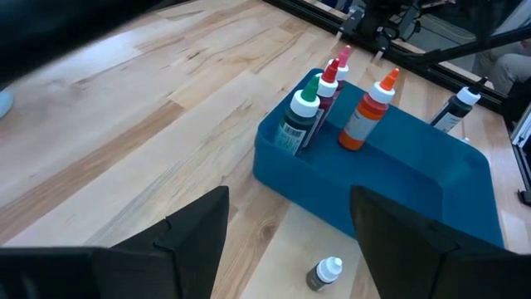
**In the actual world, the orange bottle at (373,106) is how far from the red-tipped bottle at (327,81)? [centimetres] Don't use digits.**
eight centimetres

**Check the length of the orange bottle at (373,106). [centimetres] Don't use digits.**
twelve centimetres

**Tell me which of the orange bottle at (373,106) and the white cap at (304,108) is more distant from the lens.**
the orange bottle

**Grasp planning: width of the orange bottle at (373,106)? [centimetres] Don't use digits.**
three centimetres

